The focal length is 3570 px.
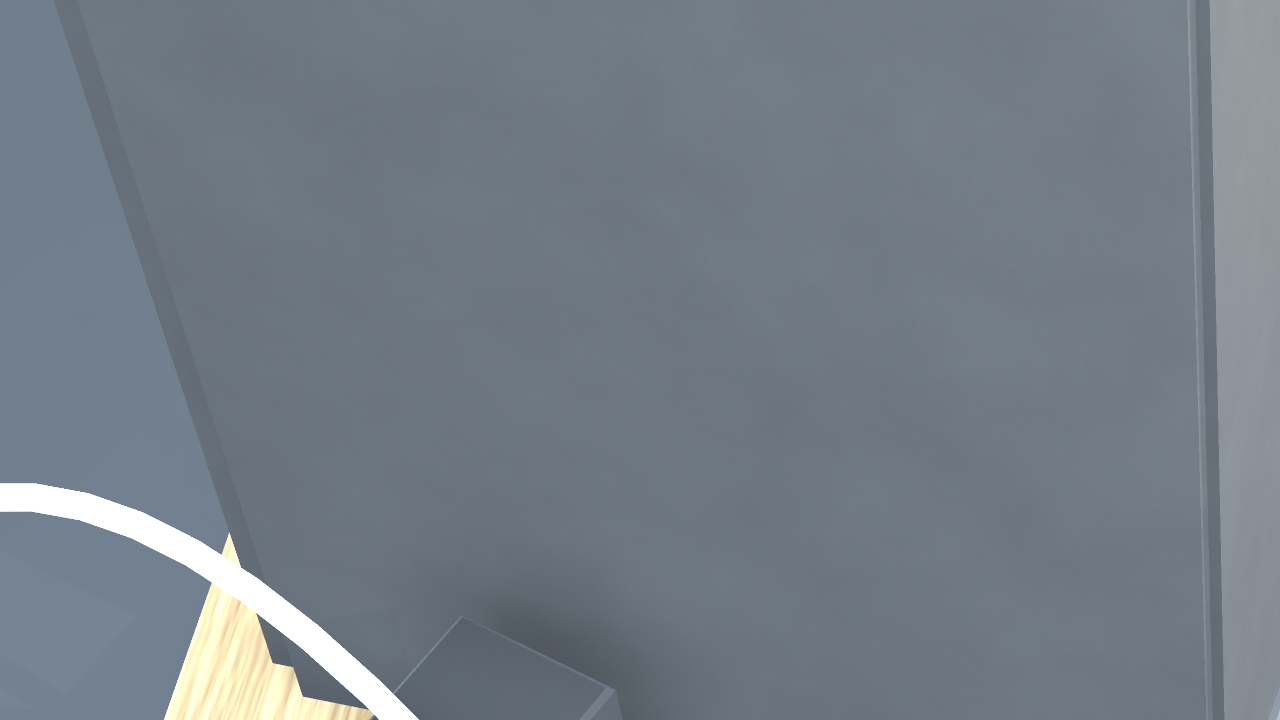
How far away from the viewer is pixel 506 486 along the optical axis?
108.8cm

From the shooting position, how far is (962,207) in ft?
3.06

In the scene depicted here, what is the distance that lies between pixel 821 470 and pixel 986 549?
5.3 centimetres

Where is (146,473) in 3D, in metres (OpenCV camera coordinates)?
(-0.179, 0.041, 1.297)

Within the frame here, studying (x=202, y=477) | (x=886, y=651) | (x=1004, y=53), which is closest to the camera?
(x=1004, y=53)

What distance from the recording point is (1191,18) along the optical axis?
2.829ft

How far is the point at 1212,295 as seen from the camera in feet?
3.07

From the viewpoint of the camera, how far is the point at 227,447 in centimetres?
112.1

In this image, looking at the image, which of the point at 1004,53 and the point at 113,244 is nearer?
the point at 1004,53

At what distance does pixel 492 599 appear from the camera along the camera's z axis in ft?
3.72

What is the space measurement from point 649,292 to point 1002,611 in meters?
0.15

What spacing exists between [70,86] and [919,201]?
0.60 metres

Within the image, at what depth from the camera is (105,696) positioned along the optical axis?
1227 mm

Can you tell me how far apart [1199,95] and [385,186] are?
241 millimetres

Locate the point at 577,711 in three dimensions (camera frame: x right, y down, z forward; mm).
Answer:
(-19, 108, 1095)

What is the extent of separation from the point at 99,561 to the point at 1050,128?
1.614 ft

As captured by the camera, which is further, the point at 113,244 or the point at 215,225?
the point at 113,244

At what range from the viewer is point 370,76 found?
0.97 metres

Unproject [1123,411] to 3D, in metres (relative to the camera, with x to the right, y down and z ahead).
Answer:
(0.131, 0.014, 0.969)

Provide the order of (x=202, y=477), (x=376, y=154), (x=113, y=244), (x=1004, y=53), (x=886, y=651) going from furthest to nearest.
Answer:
(x=113, y=244)
(x=202, y=477)
(x=886, y=651)
(x=376, y=154)
(x=1004, y=53)

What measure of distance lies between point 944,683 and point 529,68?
0.26m

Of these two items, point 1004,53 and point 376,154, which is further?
point 376,154

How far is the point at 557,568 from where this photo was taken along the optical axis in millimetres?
1110
